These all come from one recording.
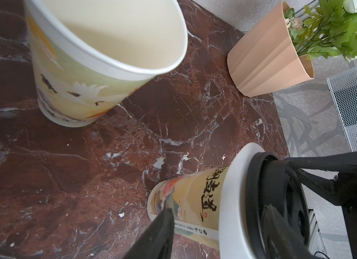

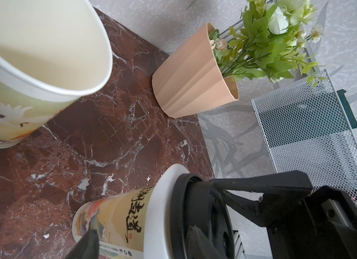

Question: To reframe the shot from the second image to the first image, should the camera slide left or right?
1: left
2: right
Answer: 1: left

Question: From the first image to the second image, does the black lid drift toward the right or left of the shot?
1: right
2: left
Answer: 2: left

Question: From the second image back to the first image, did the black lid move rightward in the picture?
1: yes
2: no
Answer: 1: yes

